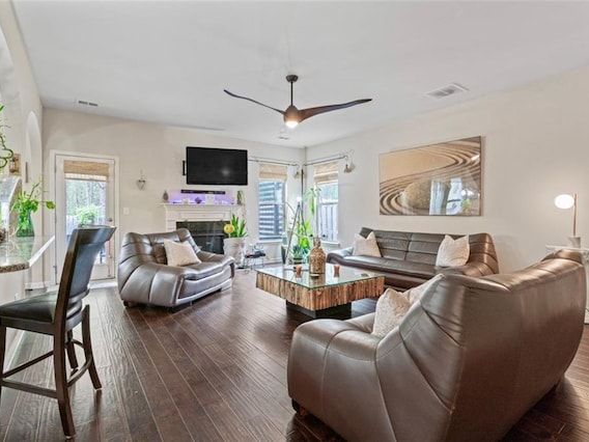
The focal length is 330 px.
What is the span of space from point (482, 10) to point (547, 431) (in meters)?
2.93

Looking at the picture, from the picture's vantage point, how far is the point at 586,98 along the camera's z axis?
148 inches

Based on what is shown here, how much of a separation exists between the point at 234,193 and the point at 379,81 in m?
3.89

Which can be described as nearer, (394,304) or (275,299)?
(394,304)

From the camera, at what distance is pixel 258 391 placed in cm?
215

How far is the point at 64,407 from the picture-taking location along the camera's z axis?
1662mm

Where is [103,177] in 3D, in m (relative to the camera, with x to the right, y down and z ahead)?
(-3.27, -0.73, 5.42)

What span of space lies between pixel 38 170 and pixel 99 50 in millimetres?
2559

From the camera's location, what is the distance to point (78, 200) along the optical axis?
5.23 m

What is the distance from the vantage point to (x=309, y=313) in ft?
11.8

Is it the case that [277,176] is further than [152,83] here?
Yes

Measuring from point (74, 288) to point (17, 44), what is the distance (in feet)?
8.21

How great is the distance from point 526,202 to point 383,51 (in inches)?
105

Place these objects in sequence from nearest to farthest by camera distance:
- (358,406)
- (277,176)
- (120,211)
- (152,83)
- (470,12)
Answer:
(358,406), (470,12), (152,83), (120,211), (277,176)

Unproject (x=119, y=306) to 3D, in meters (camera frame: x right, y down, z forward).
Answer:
(-2.20, 1.07, 3.99)

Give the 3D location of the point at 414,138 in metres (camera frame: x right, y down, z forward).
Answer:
(1.98, -1.37, 5.51)

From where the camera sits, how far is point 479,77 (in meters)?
3.94

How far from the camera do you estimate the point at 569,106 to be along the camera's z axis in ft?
12.7

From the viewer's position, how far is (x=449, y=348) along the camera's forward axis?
1184 mm

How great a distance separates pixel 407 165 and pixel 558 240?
7.56 feet

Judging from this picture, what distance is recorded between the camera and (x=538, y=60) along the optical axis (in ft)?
11.6

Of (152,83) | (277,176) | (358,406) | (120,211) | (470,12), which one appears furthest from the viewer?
(277,176)

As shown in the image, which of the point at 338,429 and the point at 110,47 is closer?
the point at 338,429
